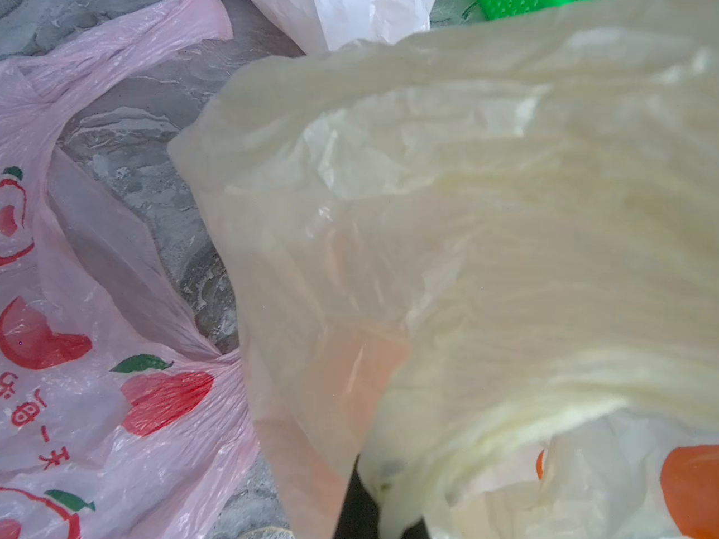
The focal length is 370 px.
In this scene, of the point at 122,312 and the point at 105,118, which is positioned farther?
the point at 105,118

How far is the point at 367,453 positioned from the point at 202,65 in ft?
1.023

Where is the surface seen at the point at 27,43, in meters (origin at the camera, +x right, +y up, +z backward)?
(-0.241, 0.155, -0.291)

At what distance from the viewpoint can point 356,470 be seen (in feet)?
0.282

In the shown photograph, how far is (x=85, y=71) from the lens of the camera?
0.951 ft

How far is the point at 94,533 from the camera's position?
0.230m

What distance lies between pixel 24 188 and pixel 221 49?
0.166 metres

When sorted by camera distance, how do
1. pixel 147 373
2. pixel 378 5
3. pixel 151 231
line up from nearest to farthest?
1. pixel 378 5
2. pixel 147 373
3. pixel 151 231

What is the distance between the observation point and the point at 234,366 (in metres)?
0.259

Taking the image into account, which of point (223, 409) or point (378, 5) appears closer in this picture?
point (378, 5)

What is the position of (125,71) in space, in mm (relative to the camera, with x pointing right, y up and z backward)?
(-174, 139, -294)

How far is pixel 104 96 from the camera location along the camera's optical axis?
0.948 feet

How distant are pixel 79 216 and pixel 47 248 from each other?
2.6cm

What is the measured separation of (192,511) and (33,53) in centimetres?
32.2

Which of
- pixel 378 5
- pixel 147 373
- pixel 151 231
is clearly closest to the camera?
pixel 378 5

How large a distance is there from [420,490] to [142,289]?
0.811 feet

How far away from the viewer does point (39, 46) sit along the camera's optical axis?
0.292 meters

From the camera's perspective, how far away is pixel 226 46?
1.010 feet

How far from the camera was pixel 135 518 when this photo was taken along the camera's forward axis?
9.27 inches

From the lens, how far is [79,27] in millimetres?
298

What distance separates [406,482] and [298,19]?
24.7 centimetres

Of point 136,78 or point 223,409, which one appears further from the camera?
point 136,78

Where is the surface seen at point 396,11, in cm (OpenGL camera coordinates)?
(2.4, 15.3, -23.4)
